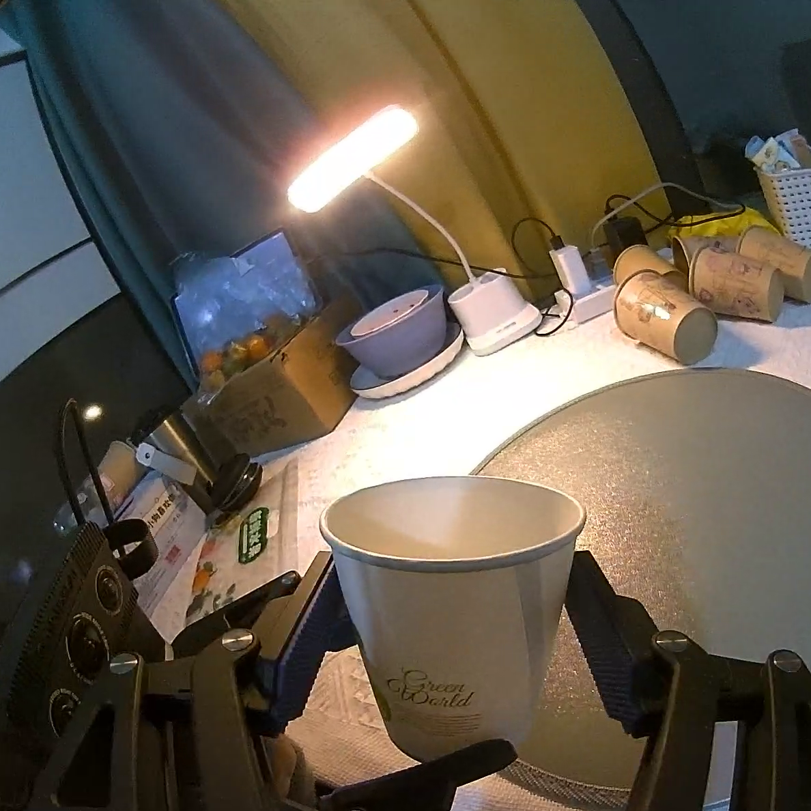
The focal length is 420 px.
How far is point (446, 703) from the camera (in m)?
0.086
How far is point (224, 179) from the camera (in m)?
0.503
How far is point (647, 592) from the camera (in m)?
0.191
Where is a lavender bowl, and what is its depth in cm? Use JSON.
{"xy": [411, 340], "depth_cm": 52.6}
